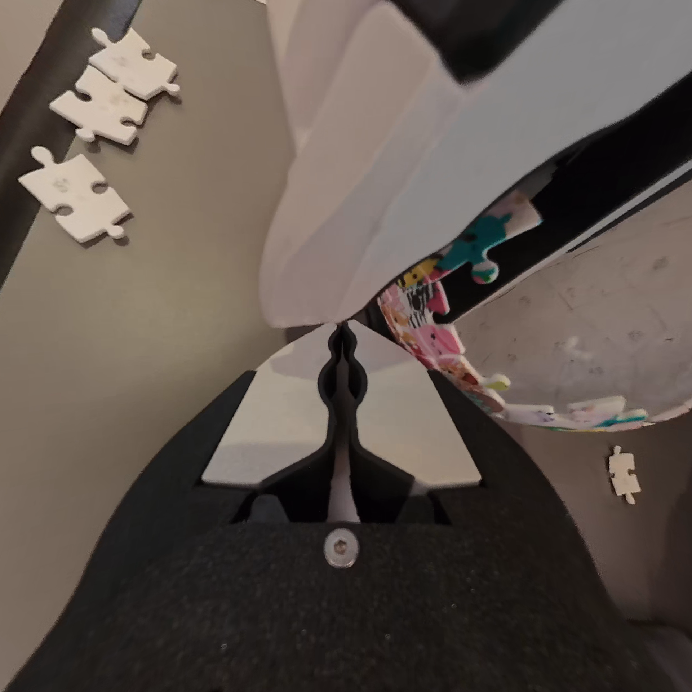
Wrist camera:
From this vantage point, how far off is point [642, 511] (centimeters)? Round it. 22
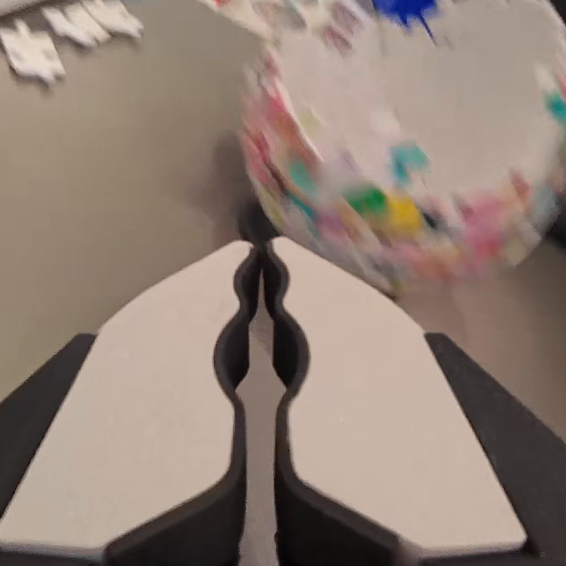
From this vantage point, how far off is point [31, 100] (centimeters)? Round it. 25
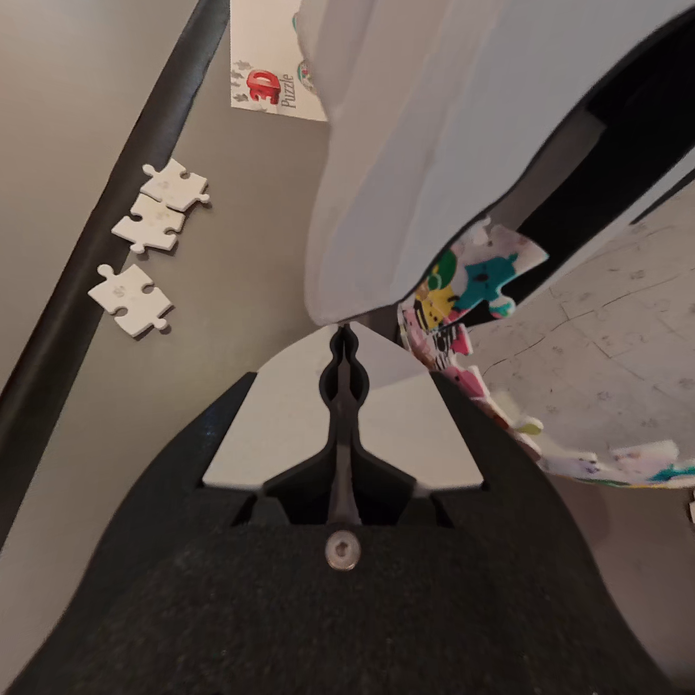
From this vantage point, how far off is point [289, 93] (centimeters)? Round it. 21
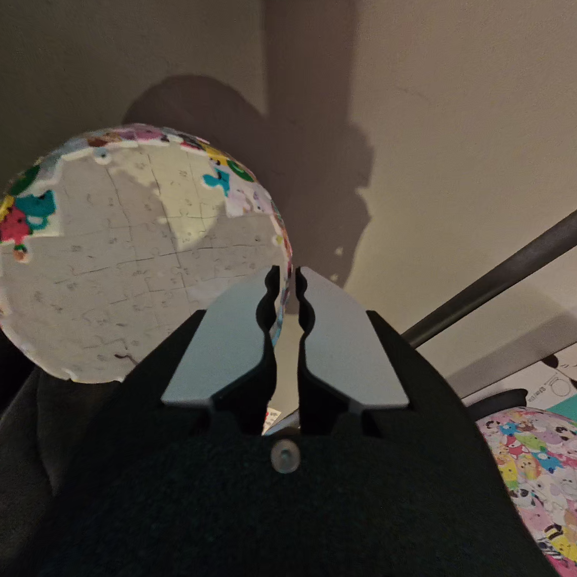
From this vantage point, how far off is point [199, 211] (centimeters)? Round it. 18
